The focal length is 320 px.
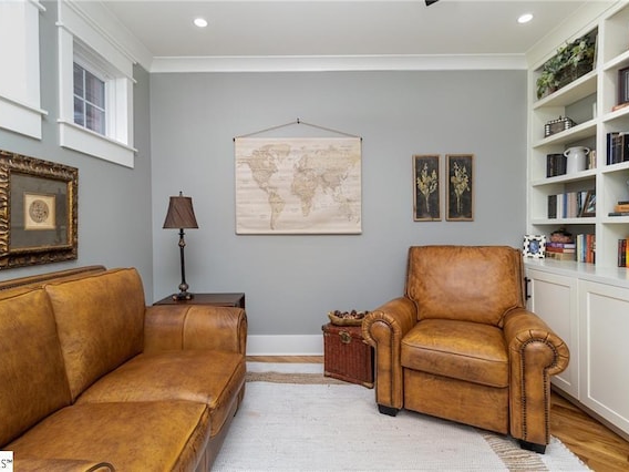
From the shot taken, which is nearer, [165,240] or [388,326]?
[388,326]

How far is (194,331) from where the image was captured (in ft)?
6.13

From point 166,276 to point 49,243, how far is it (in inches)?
48.1

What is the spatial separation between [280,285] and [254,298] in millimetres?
271

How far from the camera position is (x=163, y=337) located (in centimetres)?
187

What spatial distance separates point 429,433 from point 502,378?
0.51m

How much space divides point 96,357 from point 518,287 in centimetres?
256

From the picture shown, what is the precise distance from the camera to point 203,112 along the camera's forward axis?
287 cm

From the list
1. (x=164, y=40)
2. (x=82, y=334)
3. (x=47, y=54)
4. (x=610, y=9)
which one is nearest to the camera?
(x=82, y=334)

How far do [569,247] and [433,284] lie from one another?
3.89 ft

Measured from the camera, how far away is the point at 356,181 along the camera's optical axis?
289cm

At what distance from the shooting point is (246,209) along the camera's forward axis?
113 inches

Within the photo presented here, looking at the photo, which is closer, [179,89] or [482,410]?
[482,410]

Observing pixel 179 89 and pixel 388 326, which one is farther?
pixel 179 89

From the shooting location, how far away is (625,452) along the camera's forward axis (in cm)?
171

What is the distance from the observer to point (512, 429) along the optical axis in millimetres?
1699

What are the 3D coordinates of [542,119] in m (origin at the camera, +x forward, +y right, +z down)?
(2.89, 2.00, -1.03)

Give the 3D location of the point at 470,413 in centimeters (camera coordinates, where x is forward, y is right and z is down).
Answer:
(178, 84, 97)

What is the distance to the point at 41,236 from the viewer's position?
1.68 m

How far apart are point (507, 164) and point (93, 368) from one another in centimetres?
336

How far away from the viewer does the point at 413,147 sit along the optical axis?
2.93 meters

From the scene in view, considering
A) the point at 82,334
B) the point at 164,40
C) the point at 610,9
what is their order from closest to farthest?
1. the point at 82,334
2. the point at 610,9
3. the point at 164,40

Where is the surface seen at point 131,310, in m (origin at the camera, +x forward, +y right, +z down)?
(1.73, -1.01, 0.41)
